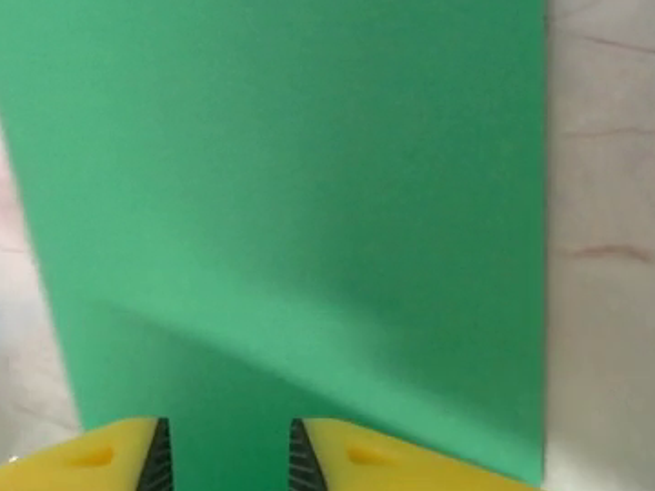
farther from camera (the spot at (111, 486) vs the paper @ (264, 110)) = the paper @ (264, 110)
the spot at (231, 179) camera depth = 10.8 cm
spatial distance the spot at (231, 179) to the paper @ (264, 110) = 1.4 cm
